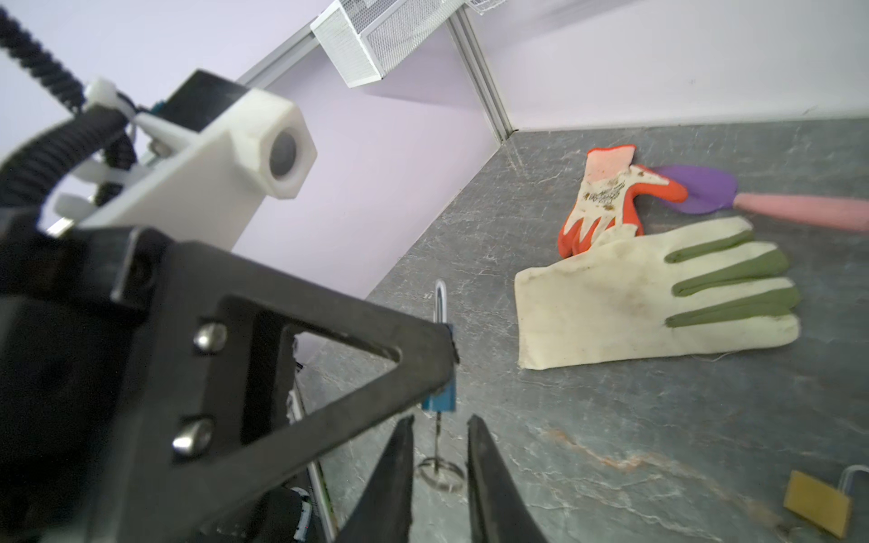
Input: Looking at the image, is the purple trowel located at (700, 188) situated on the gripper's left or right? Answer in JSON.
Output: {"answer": "right"}
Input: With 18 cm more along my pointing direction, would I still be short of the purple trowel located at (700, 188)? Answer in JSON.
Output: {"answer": true}
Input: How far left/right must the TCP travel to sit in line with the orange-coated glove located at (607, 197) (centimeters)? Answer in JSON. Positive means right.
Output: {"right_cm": 24.1}
